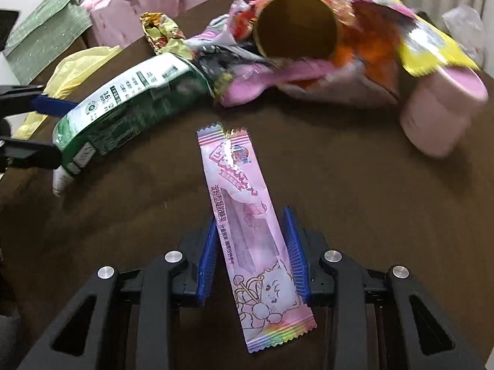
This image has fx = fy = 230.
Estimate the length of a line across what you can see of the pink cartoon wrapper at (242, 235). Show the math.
True span ≈ 2.8 cm
Edges: (221, 242), (278, 224)
Span in pixels = √((278 - 221)² + (242 - 224)²) = 60 px
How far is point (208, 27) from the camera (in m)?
0.24
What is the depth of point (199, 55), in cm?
19.1
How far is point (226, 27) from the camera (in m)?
0.20
